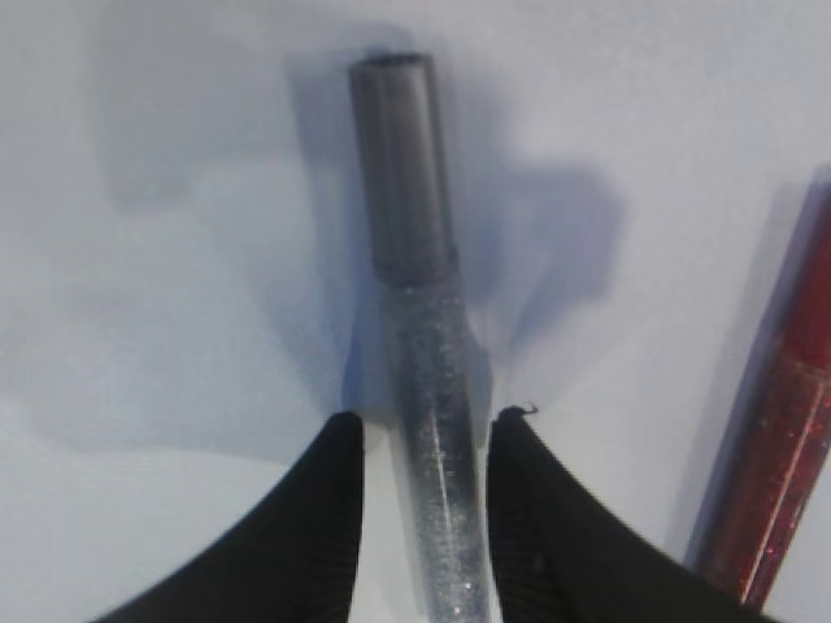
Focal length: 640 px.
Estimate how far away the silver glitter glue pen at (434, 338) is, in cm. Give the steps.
Actual span ≈ 1.5 cm
Endpoints: (388, 345), (467, 334)
Apparent span = √((467 - 388)² + (345 - 334)²) = 80 px
Depth = focal length · actual span / apparent span = 640 · 1.5 / 80 = 12.0 cm
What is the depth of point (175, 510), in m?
0.131
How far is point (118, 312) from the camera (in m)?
0.110
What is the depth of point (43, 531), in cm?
12.9
